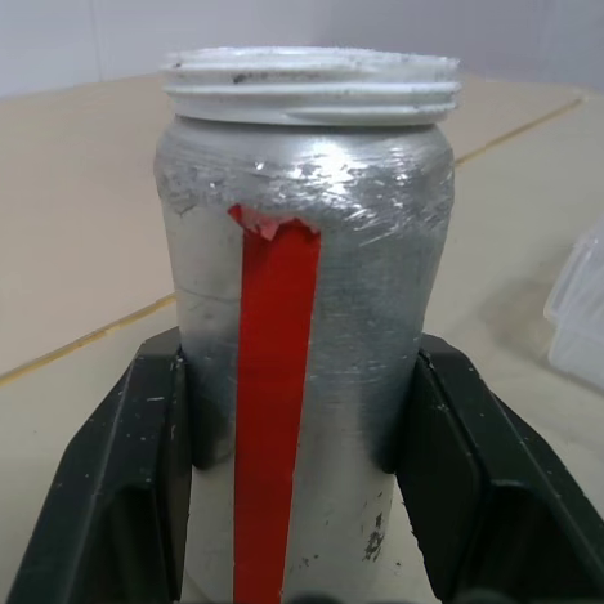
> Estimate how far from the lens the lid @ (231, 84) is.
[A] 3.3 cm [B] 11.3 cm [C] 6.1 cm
C
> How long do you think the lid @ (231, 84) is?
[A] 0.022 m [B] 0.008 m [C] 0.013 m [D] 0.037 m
D
